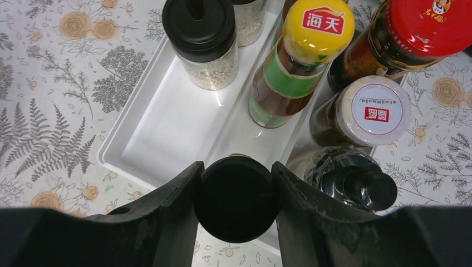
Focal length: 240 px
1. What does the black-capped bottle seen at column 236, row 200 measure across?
Approximately 4.1 cm.
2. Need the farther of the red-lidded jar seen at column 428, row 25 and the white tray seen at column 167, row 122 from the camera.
The white tray.
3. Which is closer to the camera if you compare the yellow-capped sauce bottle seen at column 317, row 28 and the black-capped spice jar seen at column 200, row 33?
The yellow-capped sauce bottle.
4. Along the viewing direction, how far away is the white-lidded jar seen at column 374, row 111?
Approximately 20.3 cm.
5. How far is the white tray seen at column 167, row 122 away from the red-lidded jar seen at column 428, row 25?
Approximately 26.7 cm.
